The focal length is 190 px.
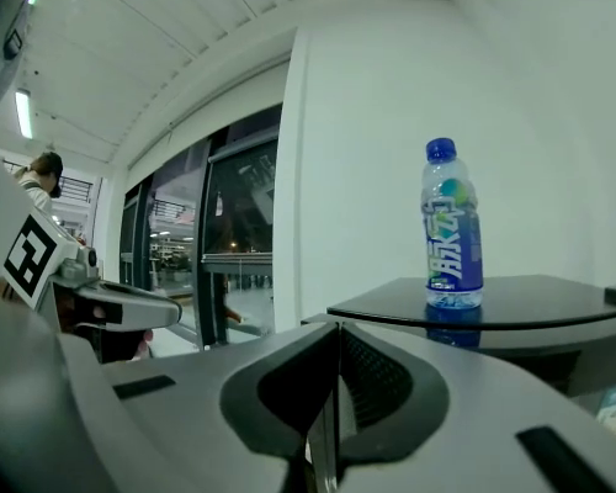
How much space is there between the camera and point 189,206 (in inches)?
62.77

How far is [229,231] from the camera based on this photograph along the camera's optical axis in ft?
4.19

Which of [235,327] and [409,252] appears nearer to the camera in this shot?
[409,252]

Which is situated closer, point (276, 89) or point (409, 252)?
point (409, 252)

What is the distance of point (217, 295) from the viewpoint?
1.41 m

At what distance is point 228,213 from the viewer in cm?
129.2

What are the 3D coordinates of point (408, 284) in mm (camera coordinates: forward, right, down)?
(360, 214, 85)

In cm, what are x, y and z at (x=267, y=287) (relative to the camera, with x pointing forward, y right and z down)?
(119.0, -25.8, 26.2)

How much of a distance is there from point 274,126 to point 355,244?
102.8cm

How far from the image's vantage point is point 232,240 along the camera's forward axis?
49.62 inches

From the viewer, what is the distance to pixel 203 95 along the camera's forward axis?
1449mm

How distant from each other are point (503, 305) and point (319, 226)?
54.6 cm

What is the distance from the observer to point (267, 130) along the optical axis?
3.695ft

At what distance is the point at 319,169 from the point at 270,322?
99.0 cm

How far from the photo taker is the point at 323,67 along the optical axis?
2.200 feet

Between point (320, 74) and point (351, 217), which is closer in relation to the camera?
point (351, 217)

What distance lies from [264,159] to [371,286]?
1056 millimetres
